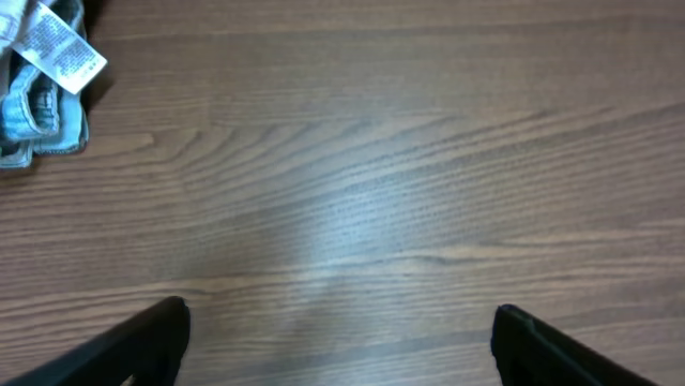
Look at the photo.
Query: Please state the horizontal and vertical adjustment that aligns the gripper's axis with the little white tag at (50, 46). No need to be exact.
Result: left by 0.20 m, then up by 0.06 m
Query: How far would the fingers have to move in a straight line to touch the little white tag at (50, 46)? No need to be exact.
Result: roughly 0.28 m
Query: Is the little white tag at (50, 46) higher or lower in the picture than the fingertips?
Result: higher
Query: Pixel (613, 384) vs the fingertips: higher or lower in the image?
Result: lower
